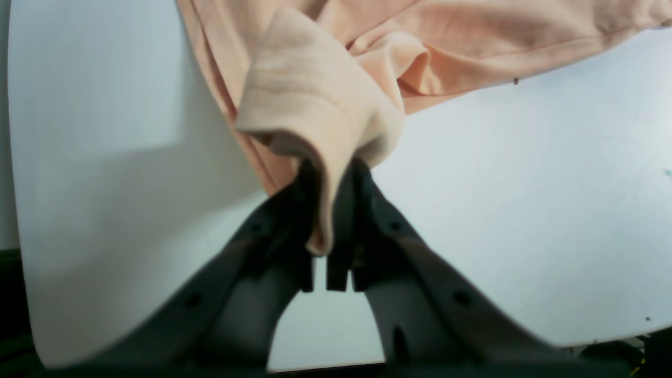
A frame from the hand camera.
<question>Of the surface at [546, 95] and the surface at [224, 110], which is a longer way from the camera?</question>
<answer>surface at [224, 110]</answer>
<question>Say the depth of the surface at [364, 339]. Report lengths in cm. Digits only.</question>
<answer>22.7</answer>
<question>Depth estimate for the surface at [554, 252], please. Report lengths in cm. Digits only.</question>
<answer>21.0</answer>
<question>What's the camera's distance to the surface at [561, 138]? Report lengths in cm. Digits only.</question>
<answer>21.4</answer>
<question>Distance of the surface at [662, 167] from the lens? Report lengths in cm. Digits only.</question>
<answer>20.4</answer>
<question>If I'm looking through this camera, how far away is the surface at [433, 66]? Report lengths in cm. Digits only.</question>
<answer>22.8</answer>
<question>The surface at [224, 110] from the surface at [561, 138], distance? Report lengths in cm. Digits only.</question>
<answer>25.3</answer>
